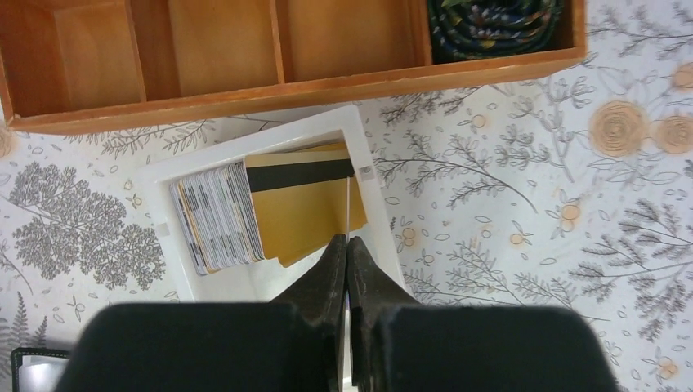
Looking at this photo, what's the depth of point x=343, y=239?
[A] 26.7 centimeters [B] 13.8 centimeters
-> [B]
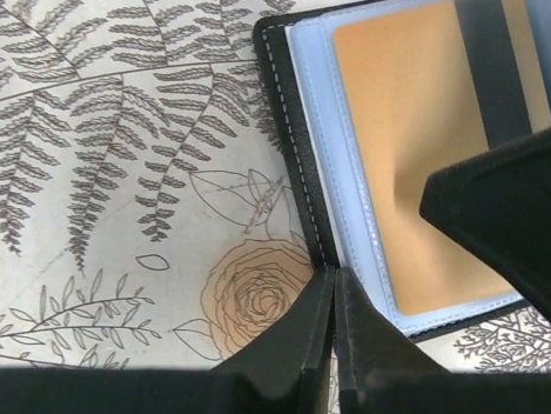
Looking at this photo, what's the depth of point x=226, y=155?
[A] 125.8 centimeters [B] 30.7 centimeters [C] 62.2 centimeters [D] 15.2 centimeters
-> [D]
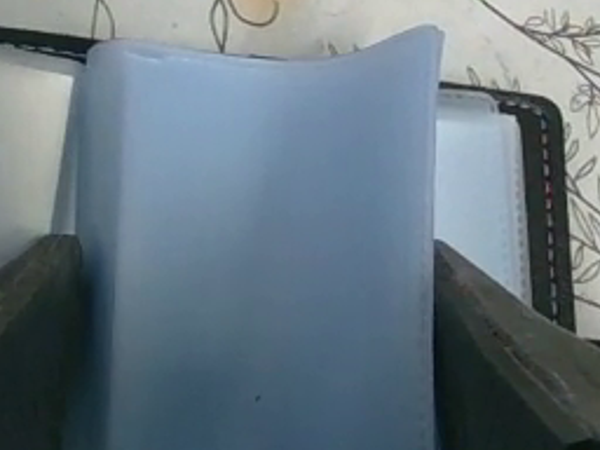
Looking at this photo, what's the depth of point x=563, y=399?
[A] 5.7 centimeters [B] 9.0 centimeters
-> [B]
